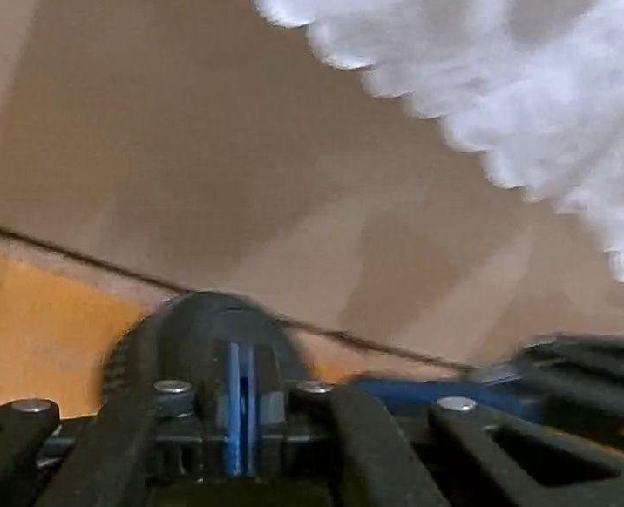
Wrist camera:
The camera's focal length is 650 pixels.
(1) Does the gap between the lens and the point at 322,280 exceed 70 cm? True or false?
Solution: False.
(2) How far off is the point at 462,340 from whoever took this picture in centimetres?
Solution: 53.5 cm.
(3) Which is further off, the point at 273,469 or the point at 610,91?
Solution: The point at 610,91.
